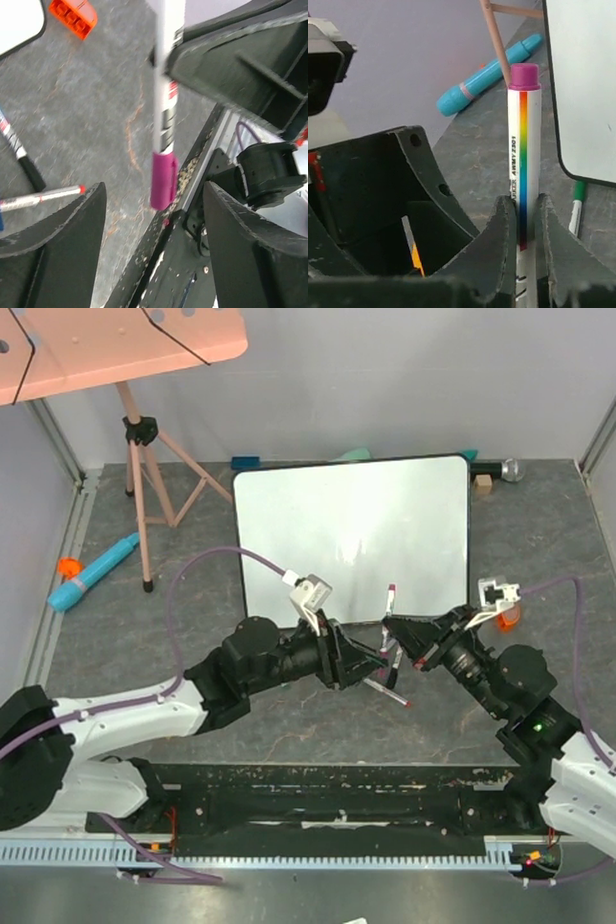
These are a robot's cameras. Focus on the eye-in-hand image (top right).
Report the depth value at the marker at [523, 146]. Roughly 5.0 in from the viewpoint.
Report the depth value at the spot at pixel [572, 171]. Roughly 17.6 in from the viewpoint.
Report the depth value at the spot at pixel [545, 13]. Roughly 17.0 in from the viewpoint.
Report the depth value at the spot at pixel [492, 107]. Roughly 28.6 in from the viewpoint.
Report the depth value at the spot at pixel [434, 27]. Roughly 33.1 in from the viewpoint.
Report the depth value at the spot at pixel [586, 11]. Roughly 14.9 in from the viewpoint.
